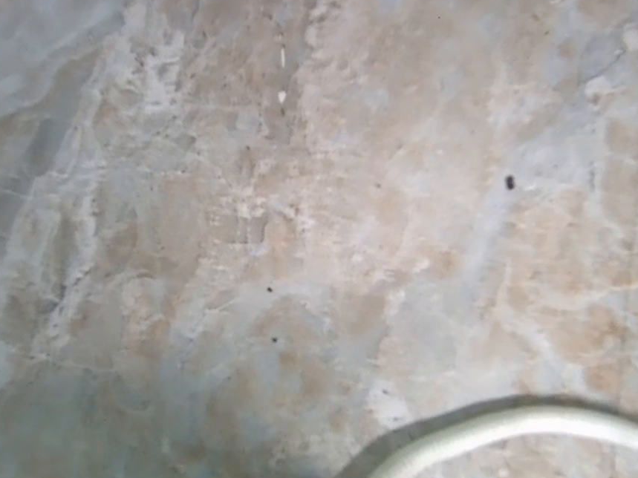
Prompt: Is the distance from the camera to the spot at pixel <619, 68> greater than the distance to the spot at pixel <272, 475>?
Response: Yes.

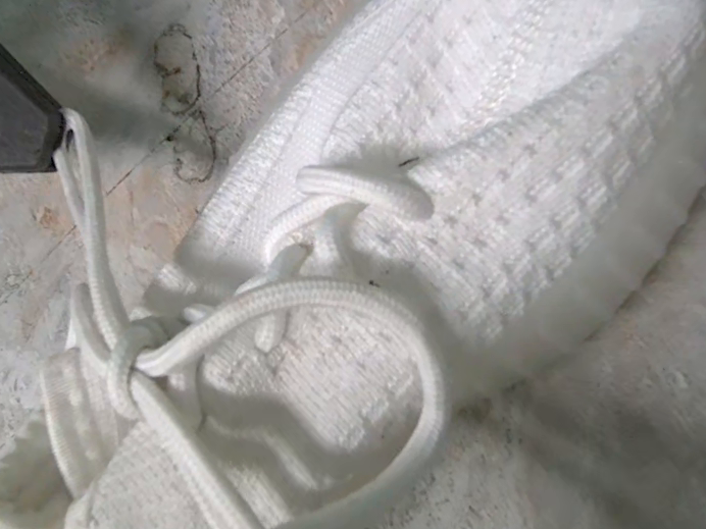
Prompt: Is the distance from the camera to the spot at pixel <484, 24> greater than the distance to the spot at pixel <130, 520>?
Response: Yes.

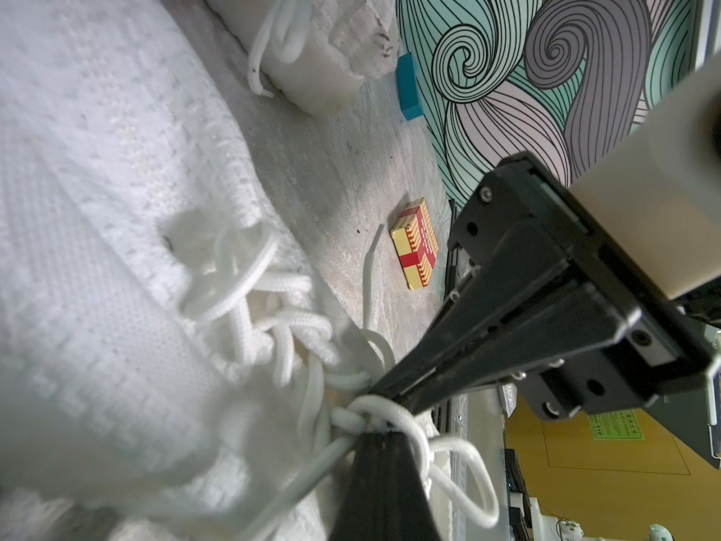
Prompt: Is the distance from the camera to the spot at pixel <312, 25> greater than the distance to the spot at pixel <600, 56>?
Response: No.

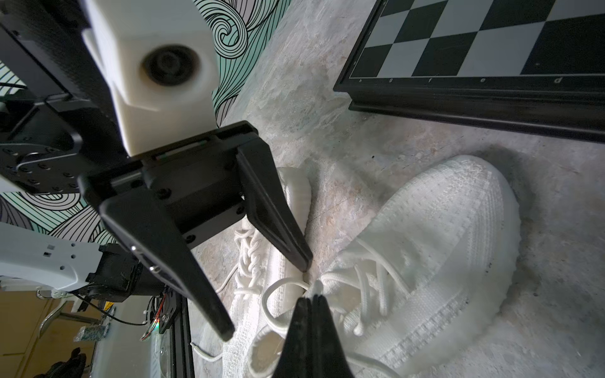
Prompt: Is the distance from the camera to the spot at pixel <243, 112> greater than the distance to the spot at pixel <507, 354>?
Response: Yes.

